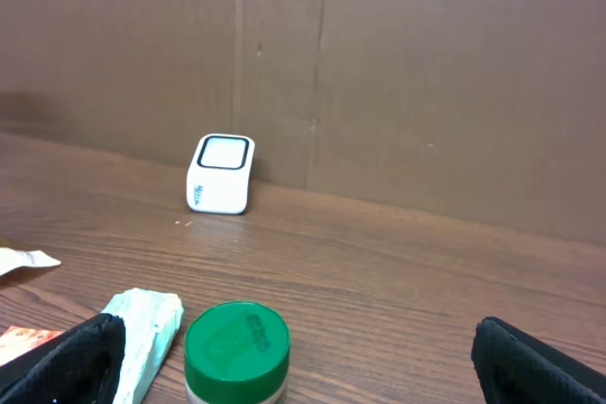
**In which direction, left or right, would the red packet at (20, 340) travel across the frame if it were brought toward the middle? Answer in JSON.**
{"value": "right"}

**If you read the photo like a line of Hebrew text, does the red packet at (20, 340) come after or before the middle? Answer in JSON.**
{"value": "after"}

